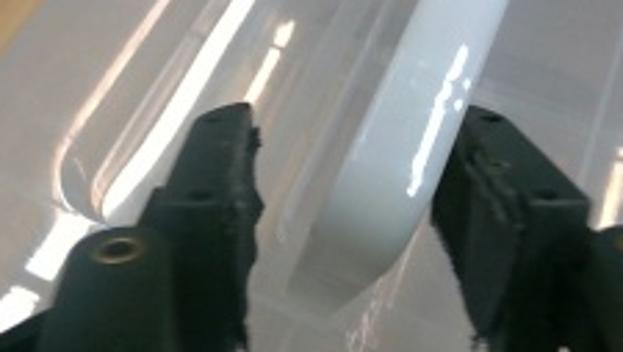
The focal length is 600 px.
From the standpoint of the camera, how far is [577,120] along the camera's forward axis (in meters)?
0.326

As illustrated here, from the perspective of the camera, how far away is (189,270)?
81 millimetres

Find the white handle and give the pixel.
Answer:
(436, 90)

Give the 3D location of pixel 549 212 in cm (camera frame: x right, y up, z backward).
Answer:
(3.0, -0.5, -7.7)

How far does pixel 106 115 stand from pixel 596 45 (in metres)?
0.284

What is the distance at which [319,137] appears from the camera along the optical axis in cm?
32.9

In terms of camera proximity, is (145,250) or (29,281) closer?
(145,250)

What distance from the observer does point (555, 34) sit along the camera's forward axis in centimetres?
34.9

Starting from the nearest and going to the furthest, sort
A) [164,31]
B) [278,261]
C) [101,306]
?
[101,306] → [278,261] → [164,31]

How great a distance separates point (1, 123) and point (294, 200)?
0.176 meters

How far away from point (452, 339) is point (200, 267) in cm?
22.6

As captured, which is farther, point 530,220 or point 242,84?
point 242,84

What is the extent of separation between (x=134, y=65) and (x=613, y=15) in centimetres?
28.5

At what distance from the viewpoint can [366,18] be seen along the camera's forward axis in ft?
1.186

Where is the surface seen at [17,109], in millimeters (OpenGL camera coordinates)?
(-170, 39, -341)

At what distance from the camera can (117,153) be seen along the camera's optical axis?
0.328 meters

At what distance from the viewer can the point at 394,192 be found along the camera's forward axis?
92 mm

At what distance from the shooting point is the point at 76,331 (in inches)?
2.41
